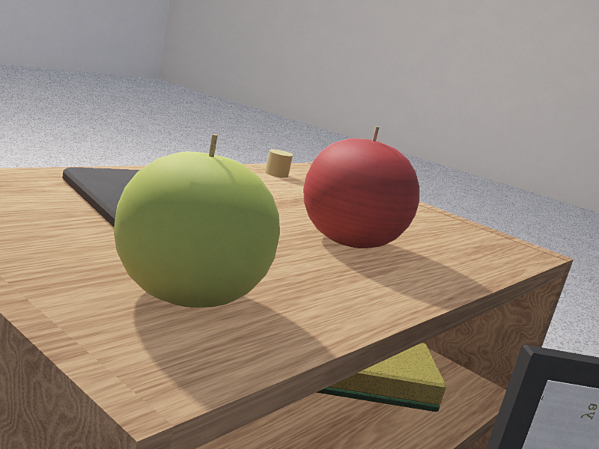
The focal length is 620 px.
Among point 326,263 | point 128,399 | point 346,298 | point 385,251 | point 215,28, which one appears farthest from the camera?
point 215,28

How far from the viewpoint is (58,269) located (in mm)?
298

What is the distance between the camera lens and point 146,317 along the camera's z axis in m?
0.271

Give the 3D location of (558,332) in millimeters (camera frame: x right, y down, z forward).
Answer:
(630, 263, 1501)

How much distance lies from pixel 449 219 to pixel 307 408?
223 millimetres

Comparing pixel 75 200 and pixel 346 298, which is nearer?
pixel 346 298

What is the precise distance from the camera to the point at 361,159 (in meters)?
0.394

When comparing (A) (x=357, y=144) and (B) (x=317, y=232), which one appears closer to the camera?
(A) (x=357, y=144)

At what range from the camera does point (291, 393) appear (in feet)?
0.832

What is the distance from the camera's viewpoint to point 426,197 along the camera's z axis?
270.4cm

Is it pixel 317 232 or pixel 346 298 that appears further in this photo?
pixel 317 232

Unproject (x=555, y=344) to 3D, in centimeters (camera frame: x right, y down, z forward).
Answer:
(59.3, 27.8, 142.6)

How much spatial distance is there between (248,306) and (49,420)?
0.106m

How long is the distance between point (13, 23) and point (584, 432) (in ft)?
14.044

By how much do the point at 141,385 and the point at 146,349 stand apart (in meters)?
0.025

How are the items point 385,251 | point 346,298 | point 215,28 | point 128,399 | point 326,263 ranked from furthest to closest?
point 215,28 → point 385,251 → point 326,263 → point 346,298 → point 128,399

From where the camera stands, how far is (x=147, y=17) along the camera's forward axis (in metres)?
4.658

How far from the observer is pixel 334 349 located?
27.9cm

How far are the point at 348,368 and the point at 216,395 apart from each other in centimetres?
7.9

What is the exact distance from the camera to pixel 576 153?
3.318m

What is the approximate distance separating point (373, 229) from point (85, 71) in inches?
173.68

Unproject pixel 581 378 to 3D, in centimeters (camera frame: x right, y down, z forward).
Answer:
(10.1, 5.5, 22.1)

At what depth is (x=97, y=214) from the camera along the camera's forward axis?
0.384m
